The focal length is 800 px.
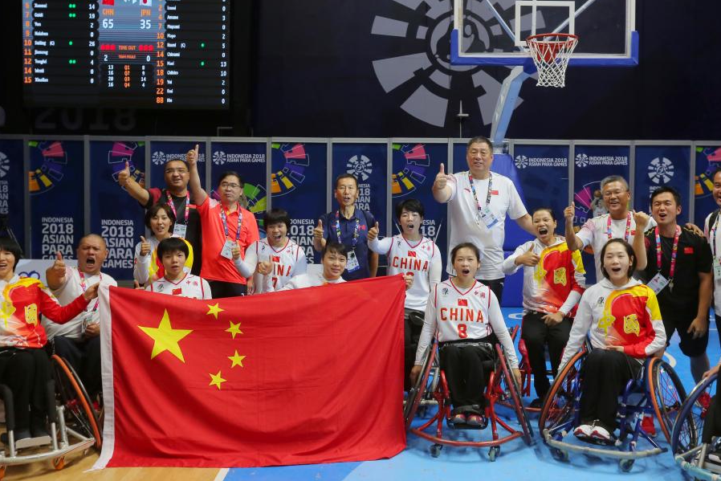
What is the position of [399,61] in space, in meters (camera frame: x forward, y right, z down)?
(12.46, 0.61, -2.80)

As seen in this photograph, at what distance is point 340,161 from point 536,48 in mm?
3842

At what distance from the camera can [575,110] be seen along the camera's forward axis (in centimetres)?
1241

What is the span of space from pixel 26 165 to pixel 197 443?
837 centimetres

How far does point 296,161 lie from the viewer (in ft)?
39.1

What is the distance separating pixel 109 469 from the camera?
483 centimetres

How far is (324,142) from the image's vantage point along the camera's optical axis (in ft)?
39.0

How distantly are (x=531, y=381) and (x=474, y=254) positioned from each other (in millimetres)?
2219

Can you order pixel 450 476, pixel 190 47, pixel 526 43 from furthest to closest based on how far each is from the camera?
pixel 190 47 > pixel 526 43 > pixel 450 476

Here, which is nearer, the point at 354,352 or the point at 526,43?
the point at 354,352

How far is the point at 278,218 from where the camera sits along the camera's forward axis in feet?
20.2

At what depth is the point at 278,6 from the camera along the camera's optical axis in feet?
40.9

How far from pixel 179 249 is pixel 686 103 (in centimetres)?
960

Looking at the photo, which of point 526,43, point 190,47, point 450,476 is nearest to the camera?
point 450,476

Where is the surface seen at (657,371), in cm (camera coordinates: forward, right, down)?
(482, 182, 80)

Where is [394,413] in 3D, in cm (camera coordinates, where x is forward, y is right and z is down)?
(516, 22, 112)

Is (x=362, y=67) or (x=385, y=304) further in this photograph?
(x=362, y=67)

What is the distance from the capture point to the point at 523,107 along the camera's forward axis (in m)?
12.4

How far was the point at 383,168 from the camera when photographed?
11952 mm

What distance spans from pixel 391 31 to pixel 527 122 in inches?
101

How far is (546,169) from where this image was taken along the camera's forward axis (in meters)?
11.8

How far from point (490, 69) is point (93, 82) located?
5.89 meters

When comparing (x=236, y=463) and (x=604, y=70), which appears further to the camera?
(x=604, y=70)
